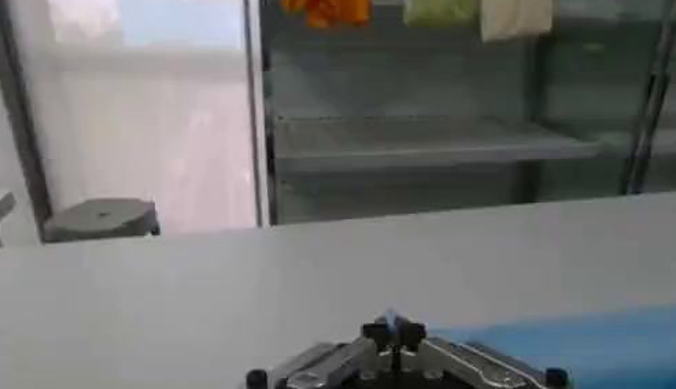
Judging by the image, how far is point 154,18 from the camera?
1.42 metres

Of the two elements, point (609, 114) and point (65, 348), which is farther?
point (609, 114)

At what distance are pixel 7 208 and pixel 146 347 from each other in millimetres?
423

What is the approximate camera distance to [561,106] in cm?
153.0

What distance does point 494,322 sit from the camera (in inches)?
13.49

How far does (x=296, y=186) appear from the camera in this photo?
1.43 m

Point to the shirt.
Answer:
[665, 358]

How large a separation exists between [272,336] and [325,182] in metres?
1.12

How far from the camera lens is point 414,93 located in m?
1.45

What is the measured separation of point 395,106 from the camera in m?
1.45

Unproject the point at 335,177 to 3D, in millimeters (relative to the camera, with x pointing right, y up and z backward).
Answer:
(-6, 53, -1444)

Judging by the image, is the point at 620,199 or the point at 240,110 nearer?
the point at 620,199

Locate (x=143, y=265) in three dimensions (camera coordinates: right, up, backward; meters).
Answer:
(-0.181, -0.066, -0.431)

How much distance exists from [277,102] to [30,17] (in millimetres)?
751

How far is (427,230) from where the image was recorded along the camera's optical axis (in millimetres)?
507

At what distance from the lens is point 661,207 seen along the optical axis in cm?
58.5

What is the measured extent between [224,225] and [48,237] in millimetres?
551

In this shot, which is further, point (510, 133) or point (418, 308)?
point (510, 133)
